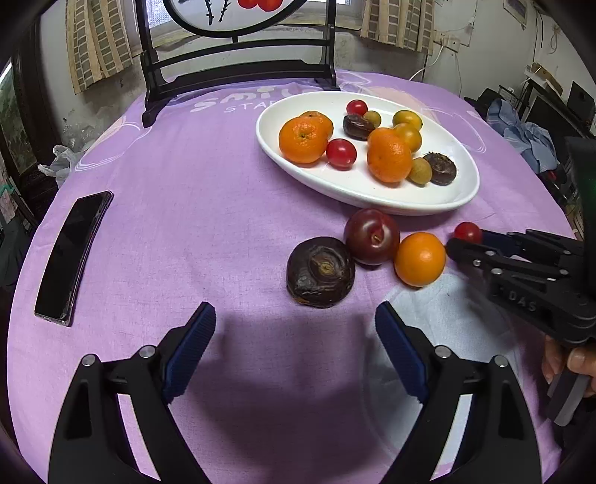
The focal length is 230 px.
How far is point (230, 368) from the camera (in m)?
0.12
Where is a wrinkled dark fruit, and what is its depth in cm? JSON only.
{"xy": [321, 271], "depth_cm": 13.5}
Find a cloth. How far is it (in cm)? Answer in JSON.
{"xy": [203, 219], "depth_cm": 18.0}
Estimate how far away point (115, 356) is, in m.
0.11
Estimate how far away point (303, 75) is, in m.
0.35
